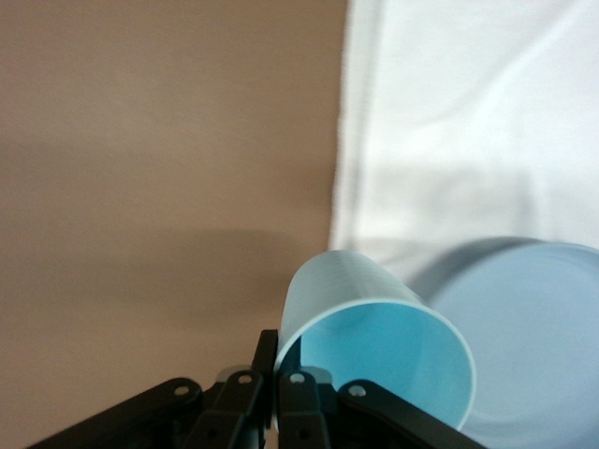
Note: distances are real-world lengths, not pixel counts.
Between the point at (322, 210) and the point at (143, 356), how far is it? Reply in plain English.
The distance from the point at (143, 356) to the point at (322, 210) is 178mm.
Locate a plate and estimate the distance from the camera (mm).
(538, 355), 287mm
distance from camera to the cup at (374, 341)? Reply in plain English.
The cup at (374, 341) has a depth from the camera of 195mm.
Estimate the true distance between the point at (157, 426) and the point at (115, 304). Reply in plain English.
The point at (157, 426) and the point at (115, 304) sit about 197mm from each other.
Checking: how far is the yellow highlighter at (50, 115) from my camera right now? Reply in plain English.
I can't see the yellow highlighter here.
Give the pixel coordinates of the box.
I don't see the box anywhere in the frame.
